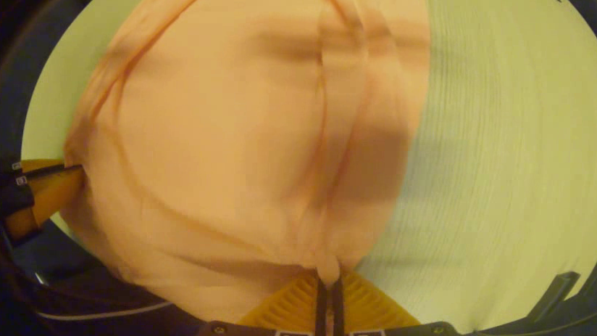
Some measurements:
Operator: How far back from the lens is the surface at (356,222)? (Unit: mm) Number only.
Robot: 127
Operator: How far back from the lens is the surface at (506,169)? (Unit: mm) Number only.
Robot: 108
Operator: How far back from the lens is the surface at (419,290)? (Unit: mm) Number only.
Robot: 128
